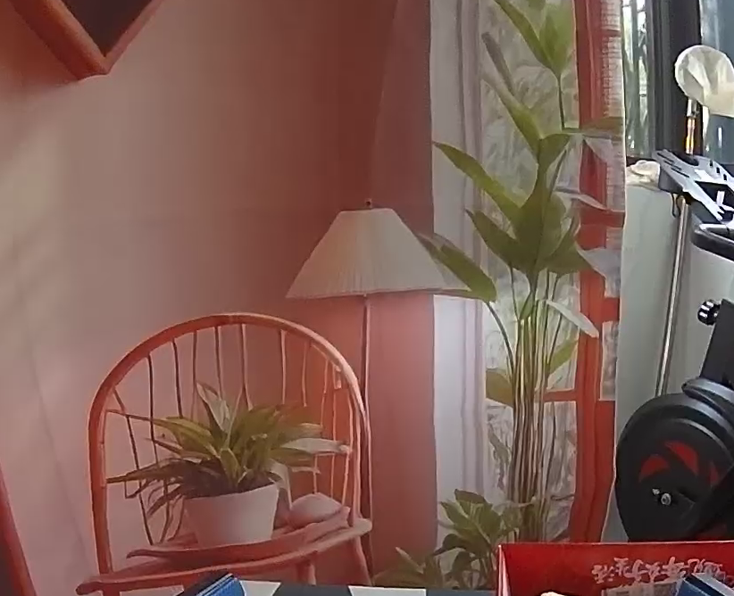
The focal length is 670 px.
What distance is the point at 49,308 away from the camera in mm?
790

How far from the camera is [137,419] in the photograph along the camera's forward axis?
85.2 centimetres

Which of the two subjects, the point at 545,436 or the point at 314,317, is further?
the point at 545,436

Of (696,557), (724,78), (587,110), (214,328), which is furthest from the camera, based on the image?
(724,78)

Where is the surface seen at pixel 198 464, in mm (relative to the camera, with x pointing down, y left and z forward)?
(223, 239, 892)

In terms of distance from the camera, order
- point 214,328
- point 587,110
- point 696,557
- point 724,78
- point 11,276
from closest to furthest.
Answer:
point 696,557
point 11,276
point 214,328
point 587,110
point 724,78

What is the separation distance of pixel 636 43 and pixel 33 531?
76.09 inches

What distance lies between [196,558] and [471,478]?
0.47 metres

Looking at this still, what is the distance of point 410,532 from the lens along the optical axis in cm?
104.0

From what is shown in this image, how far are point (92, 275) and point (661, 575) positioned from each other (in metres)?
0.75

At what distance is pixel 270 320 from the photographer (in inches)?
35.90

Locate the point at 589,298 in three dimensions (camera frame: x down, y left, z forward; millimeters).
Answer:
(-6, -386, 1123)

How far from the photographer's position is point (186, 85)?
0.83 metres

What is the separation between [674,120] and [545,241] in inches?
36.83

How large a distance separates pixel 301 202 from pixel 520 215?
0.36m

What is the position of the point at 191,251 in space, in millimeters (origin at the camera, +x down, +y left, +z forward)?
(-66, 230, 859)

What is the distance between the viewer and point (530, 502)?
1.12 meters

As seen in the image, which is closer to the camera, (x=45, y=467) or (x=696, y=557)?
(x=696, y=557)

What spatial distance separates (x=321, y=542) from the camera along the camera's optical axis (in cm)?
98.0

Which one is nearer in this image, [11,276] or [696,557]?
[696,557]

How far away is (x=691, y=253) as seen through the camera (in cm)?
159.5

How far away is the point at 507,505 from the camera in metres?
1.10

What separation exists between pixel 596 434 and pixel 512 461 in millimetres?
190
